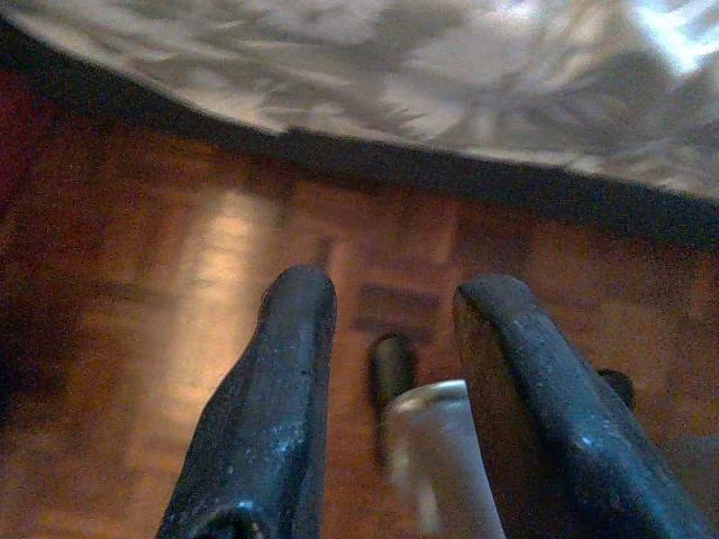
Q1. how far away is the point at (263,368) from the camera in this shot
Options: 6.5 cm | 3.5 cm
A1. 6.5 cm

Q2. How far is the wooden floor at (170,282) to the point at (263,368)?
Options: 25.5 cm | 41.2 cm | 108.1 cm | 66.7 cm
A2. 66.7 cm

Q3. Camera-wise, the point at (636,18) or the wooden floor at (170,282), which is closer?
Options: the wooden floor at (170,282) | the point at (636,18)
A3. the point at (636,18)

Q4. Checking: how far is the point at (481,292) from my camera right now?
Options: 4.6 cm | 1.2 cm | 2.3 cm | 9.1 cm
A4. 9.1 cm

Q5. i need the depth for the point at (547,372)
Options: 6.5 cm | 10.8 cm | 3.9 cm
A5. 6.5 cm

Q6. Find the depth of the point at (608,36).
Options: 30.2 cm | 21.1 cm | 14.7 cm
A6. 30.2 cm

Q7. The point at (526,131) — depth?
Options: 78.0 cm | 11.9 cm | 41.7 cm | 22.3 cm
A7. 41.7 cm

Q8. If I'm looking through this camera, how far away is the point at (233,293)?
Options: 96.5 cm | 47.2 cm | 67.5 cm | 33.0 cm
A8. 67.5 cm

